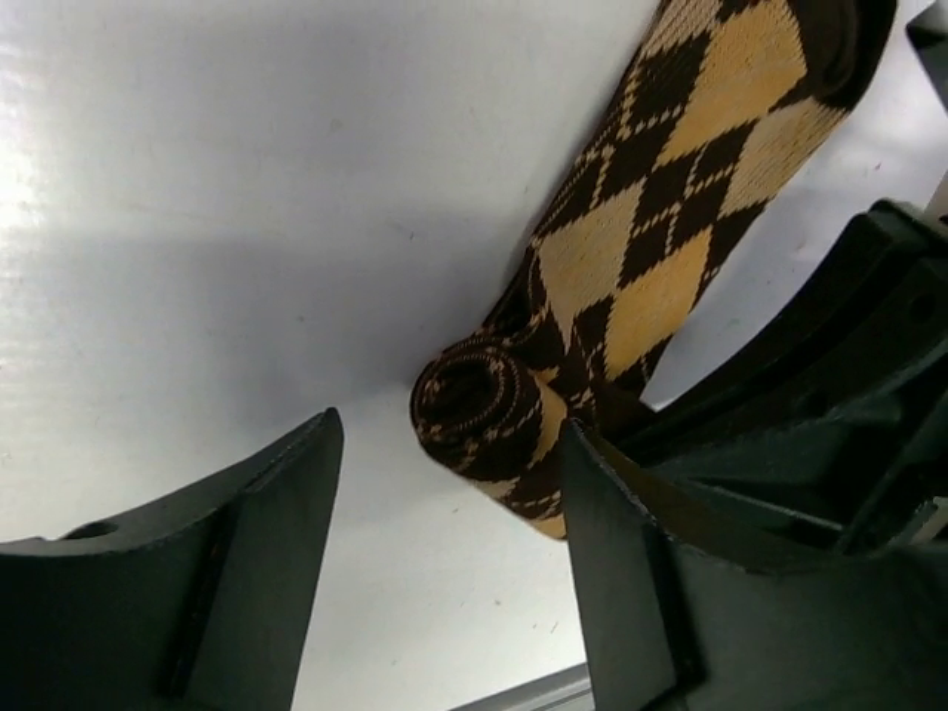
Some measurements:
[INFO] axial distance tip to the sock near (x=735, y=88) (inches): 3.3
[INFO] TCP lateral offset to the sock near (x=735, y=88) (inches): right 3.2
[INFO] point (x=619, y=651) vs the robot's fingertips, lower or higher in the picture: lower
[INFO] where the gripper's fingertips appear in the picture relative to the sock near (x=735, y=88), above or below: below
